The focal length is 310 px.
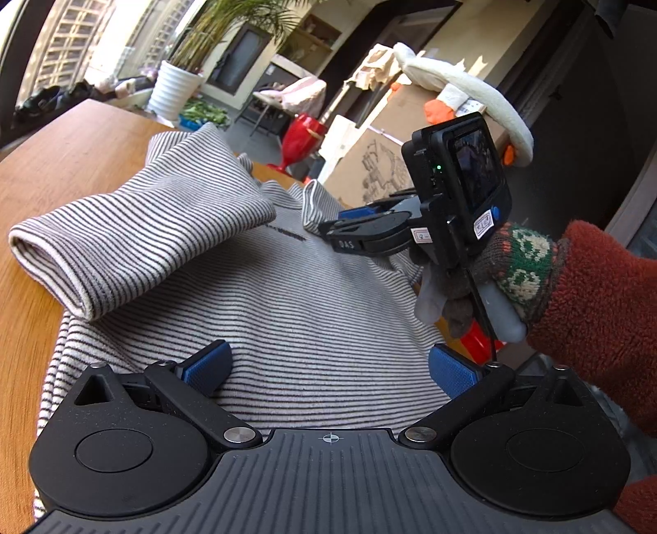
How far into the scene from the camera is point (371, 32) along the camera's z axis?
3118 millimetres

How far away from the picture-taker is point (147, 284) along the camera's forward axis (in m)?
0.122

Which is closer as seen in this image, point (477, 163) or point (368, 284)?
point (477, 163)

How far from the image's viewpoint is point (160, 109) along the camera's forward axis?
1527mm

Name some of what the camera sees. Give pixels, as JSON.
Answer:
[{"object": "wooden table", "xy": [61, 164]}]

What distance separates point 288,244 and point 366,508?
25.4 cm

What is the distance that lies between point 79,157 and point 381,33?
431.8 cm

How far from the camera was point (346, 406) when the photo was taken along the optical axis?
0.170 m

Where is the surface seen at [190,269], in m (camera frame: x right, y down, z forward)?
(-0.086, -0.001, 0.176)

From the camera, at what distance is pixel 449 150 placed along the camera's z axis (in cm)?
16.5

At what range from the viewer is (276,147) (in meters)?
2.917

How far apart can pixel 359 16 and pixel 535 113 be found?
3249 millimetres

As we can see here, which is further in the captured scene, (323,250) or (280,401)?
(323,250)

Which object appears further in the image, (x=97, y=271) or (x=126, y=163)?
(x=126, y=163)

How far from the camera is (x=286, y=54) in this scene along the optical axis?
333.1cm

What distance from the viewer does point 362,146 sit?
0.972 metres

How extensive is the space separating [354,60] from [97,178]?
13.594 feet

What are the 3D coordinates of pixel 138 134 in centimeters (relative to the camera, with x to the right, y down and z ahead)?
(-22.9, -16.2, 28.7)
